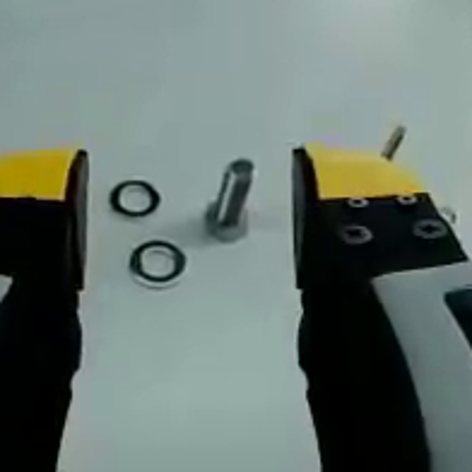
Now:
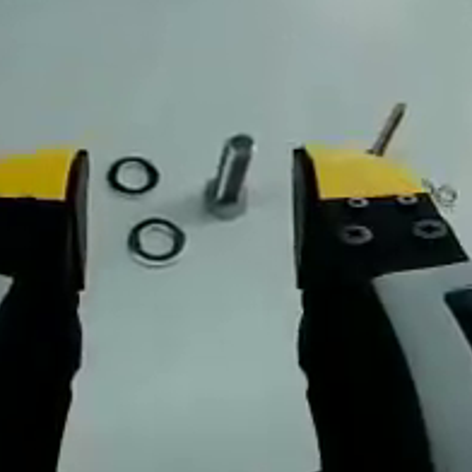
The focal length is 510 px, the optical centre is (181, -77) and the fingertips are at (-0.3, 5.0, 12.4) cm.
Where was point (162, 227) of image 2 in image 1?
[164, 249]
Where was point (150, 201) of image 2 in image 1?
[152, 223]
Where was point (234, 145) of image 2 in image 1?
[235, 169]
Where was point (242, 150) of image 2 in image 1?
[242, 174]
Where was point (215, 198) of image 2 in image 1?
[216, 221]
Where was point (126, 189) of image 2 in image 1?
[128, 211]
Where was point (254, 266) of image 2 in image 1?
[254, 285]
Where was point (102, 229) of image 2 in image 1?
[103, 249]
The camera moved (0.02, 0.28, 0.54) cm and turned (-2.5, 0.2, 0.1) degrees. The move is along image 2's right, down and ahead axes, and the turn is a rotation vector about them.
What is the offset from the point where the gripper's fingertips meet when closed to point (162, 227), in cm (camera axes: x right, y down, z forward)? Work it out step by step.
In image 1: (164, 249)
Lens distortion: too large to triangulate
Estimated depth ≈ 29.2 cm
Right of the camera ≈ -1.3 cm
Down from the camera ≈ 20.0 cm
Offset = (right, down, depth) - fingertips = (-1.3, 20.0, 29.2) - (-0.3, 5.0, 12.4) = (-1.0, 15.0, 16.8) cm
If I closed now, would that point be between the fingertips? no
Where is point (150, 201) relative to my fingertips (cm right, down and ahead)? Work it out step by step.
In image 1: (152, 223)
Lens distortion: too large to triangulate
Estimated depth ≈ 31.0 cm
Right of the camera ≈ -2.1 cm
Down from the camera ≈ 18.9 cm
Offset = (right, down, depth) - fingertips = (-2.1, 18.9, 31.0) - (-0.3, 5.0, 12.4) = (-1.8, 13.9, 18.6) cm
If I closed now, would that point be between the fingertips? no
